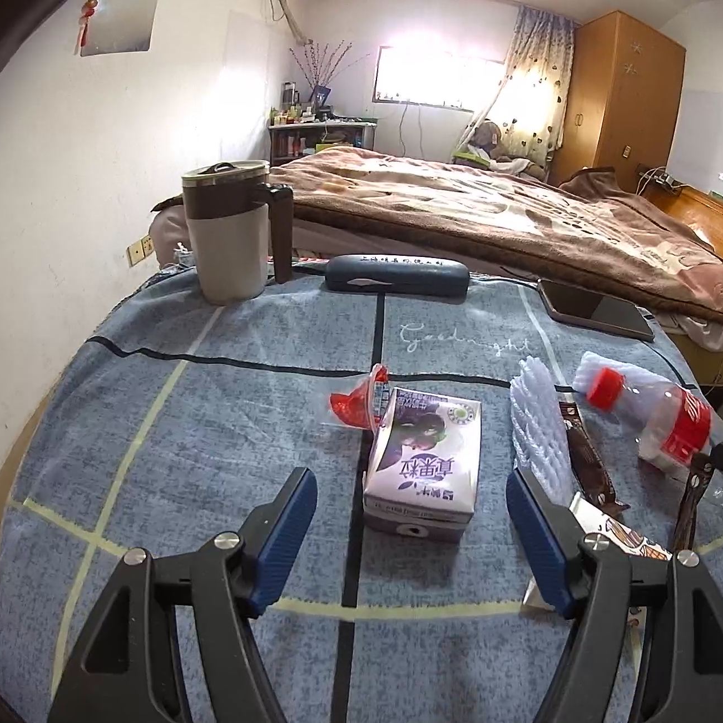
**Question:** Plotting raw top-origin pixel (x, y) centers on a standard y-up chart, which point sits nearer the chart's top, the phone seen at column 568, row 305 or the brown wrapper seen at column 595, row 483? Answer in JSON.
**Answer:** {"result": "the brown wrapper"}

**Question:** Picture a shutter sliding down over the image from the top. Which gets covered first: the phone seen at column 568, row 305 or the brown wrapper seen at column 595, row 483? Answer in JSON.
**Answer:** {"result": "the phone"}

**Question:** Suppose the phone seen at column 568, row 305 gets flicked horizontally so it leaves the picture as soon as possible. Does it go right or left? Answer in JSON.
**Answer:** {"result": "right"}

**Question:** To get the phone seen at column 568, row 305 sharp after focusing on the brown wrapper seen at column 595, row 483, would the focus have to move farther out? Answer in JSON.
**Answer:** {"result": "yes"}

